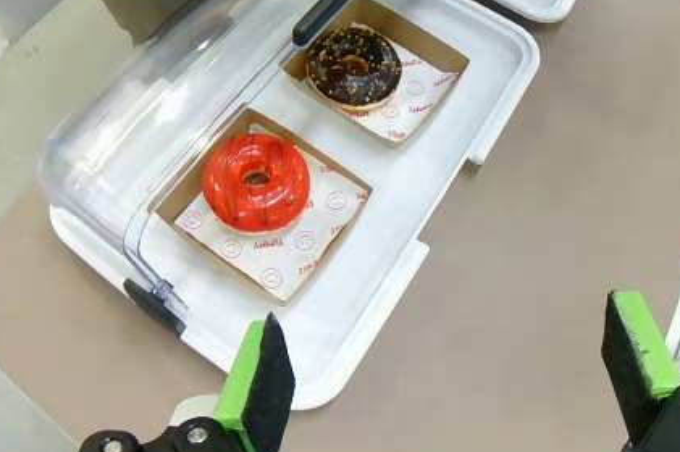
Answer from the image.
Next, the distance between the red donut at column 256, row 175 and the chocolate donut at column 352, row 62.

15.2 centimetres

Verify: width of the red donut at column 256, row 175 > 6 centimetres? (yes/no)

Yes

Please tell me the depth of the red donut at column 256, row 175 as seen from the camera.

49.6 centimetres

